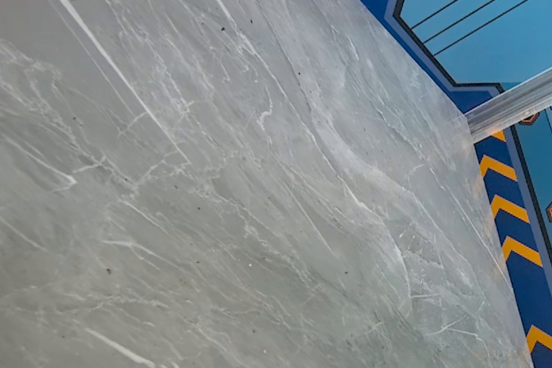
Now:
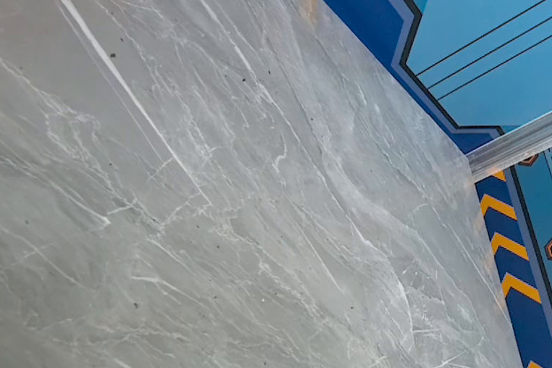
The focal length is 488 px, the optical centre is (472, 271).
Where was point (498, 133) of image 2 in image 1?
[497, 91]
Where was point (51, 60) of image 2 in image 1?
[0, 1]
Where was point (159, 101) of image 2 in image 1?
[128, 50]
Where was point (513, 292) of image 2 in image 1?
[514, 255]
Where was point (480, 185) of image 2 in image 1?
[479, 146]
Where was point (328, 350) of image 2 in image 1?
[321, 317]
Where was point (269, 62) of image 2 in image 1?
[251, 10]
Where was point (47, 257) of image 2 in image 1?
[5, 219]
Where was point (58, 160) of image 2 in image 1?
[13, 112]
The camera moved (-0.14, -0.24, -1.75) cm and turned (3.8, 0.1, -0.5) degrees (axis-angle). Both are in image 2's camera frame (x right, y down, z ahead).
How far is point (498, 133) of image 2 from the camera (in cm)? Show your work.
Same point in image 1: (497, 91)
Lens distortion: small, but non-square pixels can throw off triangulation
Estimated depth ≈ 96.1 cm
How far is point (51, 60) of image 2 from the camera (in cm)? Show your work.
Same point in image 1: (0, 1)
Lens distortion: small, but non-square pixels can throw off triangulation
Estimated depth ≈ 24.3 cm
